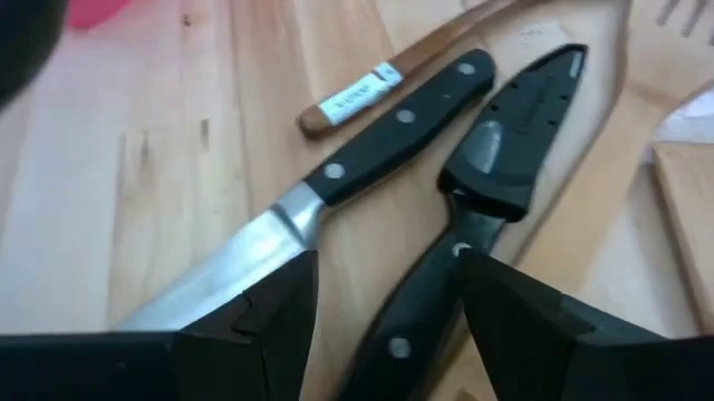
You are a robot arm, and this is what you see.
<question>For a person standing opposite the camera and facing it, which side of the pale wooden spatula near (671,23) is the black-handled knife near (486,177) on from their point of view, right or left?</question>
<answer>Right.</answer>
<question>If I drag the pale wooden spatula near (671,23) straight toward the black-handled knife near (486,177), which way does it move in the image, right or left?</question>
<answer>Left.</answer>
